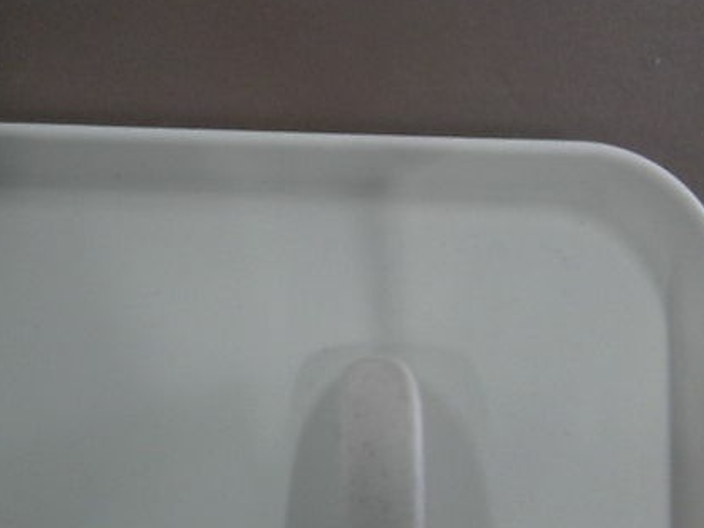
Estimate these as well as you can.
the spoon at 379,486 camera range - 15.7 cm
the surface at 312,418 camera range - 16.9 cm
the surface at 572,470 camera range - 17.2 cm
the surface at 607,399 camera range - 17.4 cm
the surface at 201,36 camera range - 17.6 cm
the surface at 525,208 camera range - 17.6 cm
